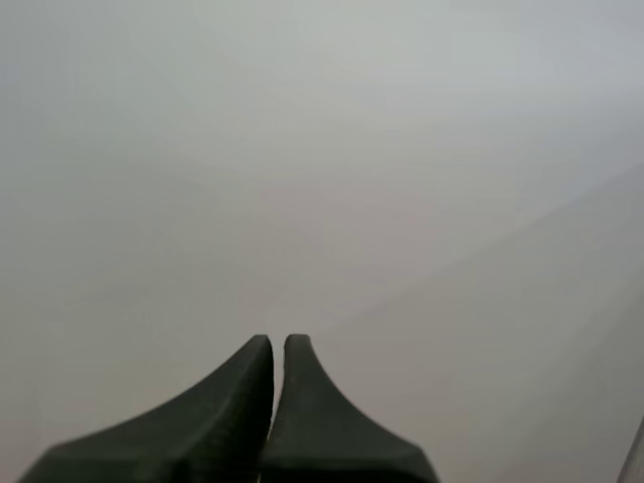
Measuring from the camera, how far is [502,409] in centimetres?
44.6

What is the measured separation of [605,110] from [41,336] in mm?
613

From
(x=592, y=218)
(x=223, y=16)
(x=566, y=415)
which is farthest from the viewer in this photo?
(x=566, y=415)

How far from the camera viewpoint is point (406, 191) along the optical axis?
37.6cm

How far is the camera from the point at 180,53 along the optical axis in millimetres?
342

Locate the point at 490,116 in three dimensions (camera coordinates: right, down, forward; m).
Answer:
(0.153, -0.119, 0.358)

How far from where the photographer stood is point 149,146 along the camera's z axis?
1.190 ft

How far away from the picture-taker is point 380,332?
16.49 inches

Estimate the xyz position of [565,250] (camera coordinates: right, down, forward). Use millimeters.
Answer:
(243, 5, 392)

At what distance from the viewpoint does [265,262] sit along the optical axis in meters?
0.40

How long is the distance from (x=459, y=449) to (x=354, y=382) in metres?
0.16

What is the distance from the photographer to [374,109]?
0.36 metres

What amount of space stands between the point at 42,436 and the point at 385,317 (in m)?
0.43

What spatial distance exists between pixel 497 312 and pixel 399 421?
6.64 inches

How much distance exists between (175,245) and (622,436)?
0.55m

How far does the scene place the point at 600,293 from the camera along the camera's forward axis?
404 millimetres

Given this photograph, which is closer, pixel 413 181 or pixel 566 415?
pixel 413 181

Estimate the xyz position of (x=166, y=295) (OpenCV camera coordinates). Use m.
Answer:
(-0.165, 0.052, 0.405)

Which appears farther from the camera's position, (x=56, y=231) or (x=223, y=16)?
(x=56, y=231)

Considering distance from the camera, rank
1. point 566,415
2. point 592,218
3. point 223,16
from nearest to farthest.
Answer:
1. point 223,16
2. point 592,218
3. point 566,415

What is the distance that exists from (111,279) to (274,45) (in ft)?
0.92

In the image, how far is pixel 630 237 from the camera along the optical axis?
389 millimetres

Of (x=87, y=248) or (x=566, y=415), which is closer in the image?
(x=87, y=248)
